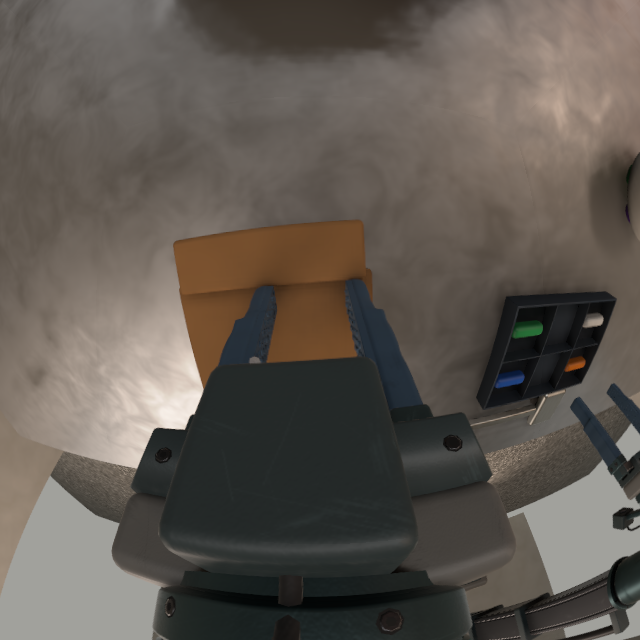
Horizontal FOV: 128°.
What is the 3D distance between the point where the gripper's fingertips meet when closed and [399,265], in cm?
12.7

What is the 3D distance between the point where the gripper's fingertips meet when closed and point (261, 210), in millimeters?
111

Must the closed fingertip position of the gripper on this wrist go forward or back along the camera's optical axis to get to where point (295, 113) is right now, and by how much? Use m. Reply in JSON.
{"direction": "forward", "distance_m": 0.022}

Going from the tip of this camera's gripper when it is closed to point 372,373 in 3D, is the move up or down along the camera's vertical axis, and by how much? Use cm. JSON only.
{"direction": "down", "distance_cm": 2.4}

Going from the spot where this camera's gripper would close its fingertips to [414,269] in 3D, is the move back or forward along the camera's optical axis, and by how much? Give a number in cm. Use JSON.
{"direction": "forward", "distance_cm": 9.3}

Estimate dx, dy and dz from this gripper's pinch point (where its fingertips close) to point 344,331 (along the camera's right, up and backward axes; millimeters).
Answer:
(21, -22, -14)

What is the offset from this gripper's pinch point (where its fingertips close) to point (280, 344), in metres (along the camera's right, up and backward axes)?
(-0.020, -0.031, -0.017)

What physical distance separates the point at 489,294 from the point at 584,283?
17.5 centimetres

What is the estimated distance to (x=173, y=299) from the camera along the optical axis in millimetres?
270

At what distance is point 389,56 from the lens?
0.162 meters

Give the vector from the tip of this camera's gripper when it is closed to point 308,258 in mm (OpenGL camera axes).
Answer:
(-1, 20, 9)

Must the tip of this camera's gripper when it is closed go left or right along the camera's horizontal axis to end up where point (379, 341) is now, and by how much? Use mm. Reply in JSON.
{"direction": "right", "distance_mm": 28}

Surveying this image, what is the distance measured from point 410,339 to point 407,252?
99mm

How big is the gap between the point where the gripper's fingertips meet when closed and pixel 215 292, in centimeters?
6.1

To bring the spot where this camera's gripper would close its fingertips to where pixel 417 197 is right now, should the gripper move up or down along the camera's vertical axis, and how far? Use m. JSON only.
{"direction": "up", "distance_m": 0.094}

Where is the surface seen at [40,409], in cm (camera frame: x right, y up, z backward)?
(-59.7, -19.1, -37.8)

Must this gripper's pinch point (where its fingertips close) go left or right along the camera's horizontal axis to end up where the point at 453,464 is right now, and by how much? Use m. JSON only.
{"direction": "right", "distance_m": 0.034}

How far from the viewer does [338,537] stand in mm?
24

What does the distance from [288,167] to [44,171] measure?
28.9cm

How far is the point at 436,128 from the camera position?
19.4 cm
